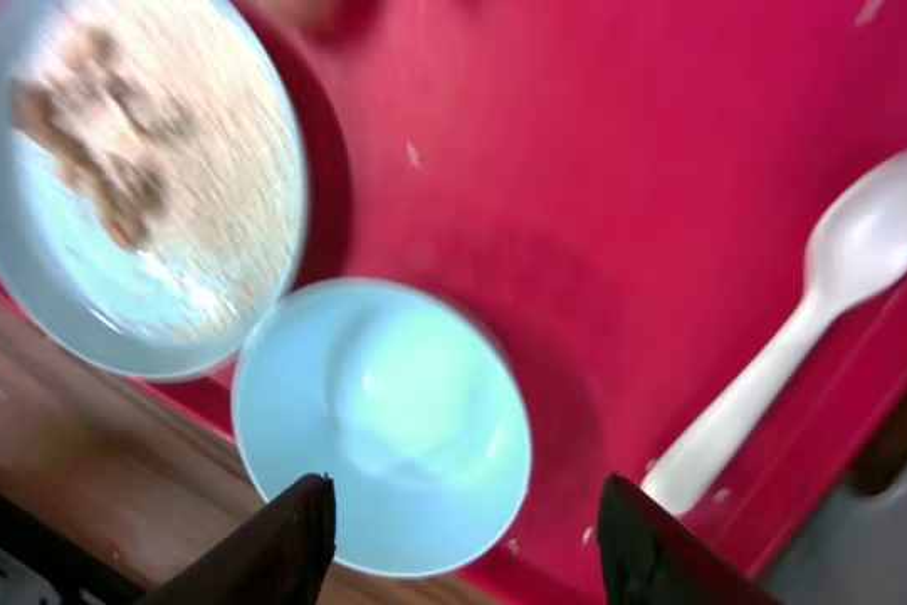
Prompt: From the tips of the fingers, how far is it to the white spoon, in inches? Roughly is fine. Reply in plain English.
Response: I estimate 7 in.

